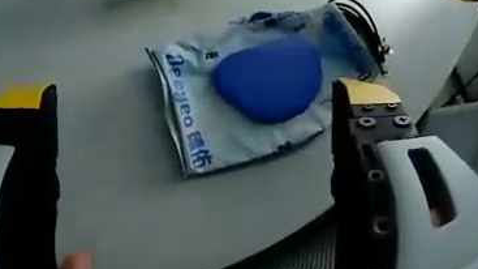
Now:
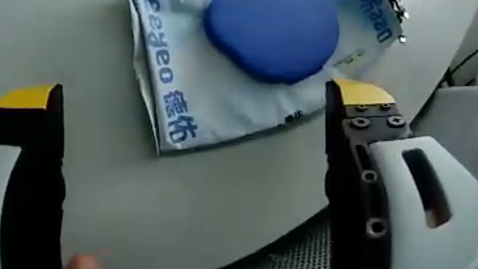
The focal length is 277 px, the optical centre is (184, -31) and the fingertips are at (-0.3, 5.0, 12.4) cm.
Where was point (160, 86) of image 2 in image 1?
[184, 129]
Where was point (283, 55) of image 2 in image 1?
[275, 100]
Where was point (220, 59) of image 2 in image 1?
[227, 107]
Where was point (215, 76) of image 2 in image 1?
[224, 120]
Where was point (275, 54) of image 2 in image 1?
[269, 99]
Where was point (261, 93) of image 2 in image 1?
[258, 130]
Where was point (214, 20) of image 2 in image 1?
[221, 78]
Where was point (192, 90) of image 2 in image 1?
[207, 131]
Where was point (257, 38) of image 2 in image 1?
[255, 89]
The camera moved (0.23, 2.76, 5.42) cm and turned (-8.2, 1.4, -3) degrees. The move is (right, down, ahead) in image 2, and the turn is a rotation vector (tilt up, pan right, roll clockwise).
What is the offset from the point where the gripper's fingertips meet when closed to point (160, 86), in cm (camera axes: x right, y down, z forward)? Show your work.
In image 1: (184, 129)
Lens distortion: too large to triangulate
Estimated depth ~ 13.4 cm
Right of the camera ~ -1.2 cm
Down from the camera ~ 6.0 cm
Offset = (right, down, depth) - fingertips = (-1.2, 6.0, 13.4) - (-0.3, 5.0, 12.4) = (-0.9, 1.0, 1.0) cm
Between the fingers? maybe
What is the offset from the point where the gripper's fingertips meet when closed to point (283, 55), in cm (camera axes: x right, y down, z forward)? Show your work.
In image 1: (275, 100)
Lens distortion: too large to triangulate
Estimated depth ~ 16.1 cm
Right of the camera ~ 6.2 cm
Down from the camera ~ 5.4 cm
Offset = (right, down, depth) - fingertips = (6.2, 5.4, 16.1) - (-0.3, 5.0, 12.4) = (6.5, 0.4, 3.7) cm
Between the fingers? no
